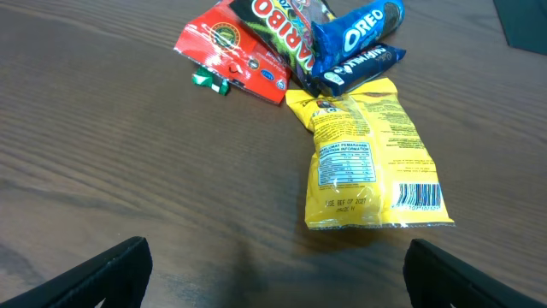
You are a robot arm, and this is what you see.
Left or right: which lateral move takes the gripper away from the yellow packet located at column 374, row 187?
left

Which side of the image would the red snack packet located at column 217, row 43 move toward on its way to the dark blue packet located at column 363, row 68, the left or the right?
right

If the yellow packet located at column 374, row 187 were pushed to the dark blue packet located at column 363, row 68, would it move closer to the viewer or farther from the viewer?
farther

